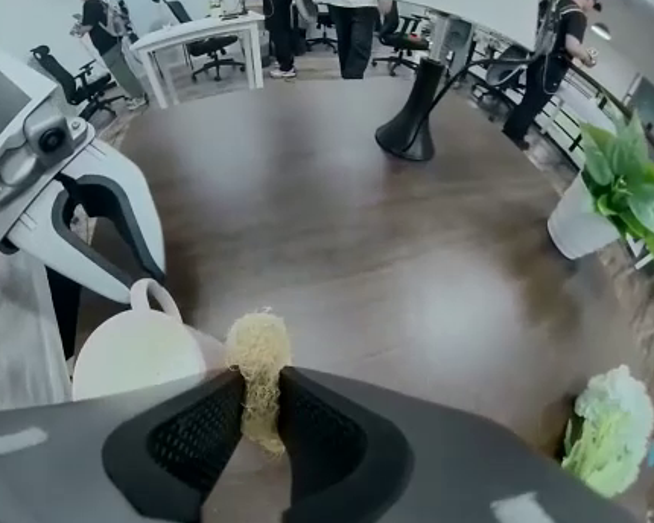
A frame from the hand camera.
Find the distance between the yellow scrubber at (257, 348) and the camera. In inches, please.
Maybe 3.7 inches.
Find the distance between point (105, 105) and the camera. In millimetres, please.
Approximately 1588 millimetres.
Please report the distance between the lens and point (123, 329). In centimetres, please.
That's 9.7 centimetres.
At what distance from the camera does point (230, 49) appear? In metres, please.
Its depth is about 2.128 metres.
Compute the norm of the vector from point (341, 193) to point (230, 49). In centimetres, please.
Best guess: 342.7 centimetres.
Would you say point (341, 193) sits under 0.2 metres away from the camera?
no
